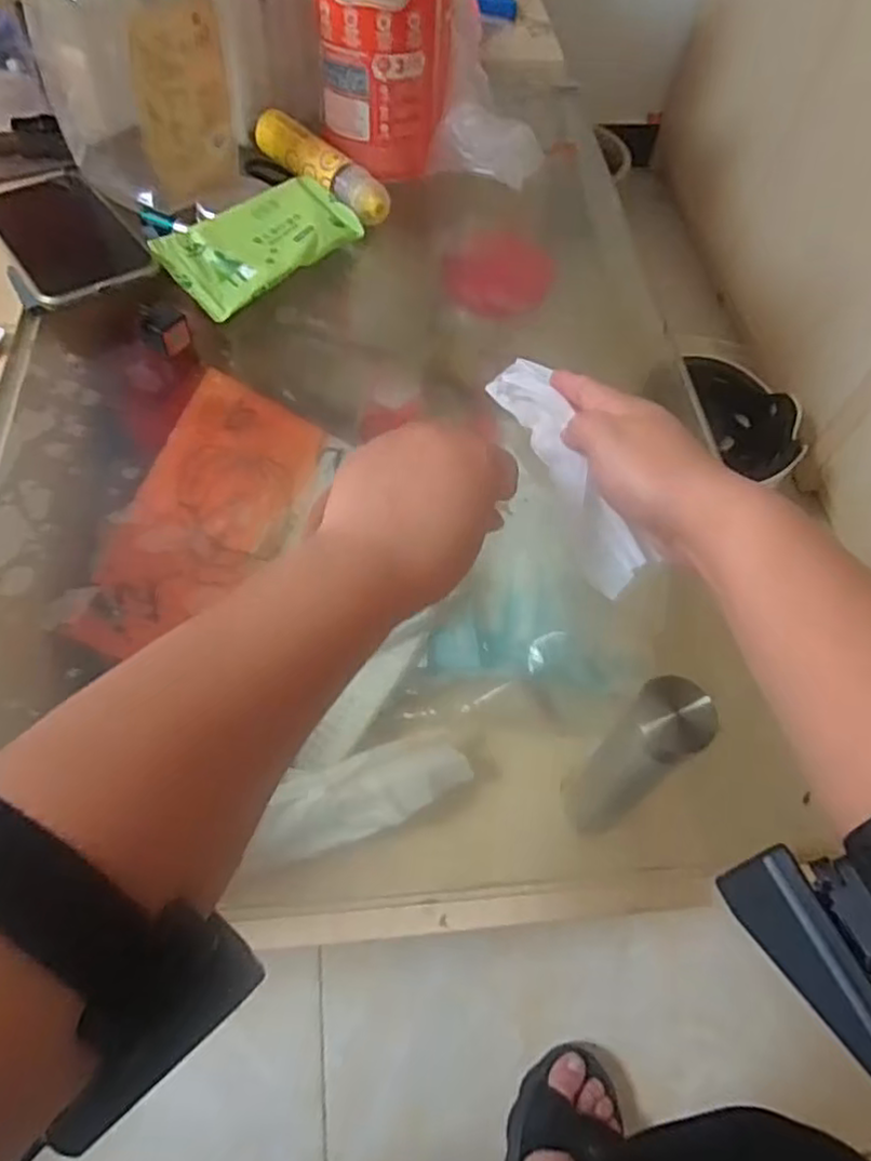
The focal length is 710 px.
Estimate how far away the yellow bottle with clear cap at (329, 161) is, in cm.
51.7
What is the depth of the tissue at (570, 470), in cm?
38.4
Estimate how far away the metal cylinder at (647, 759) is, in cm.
40.9
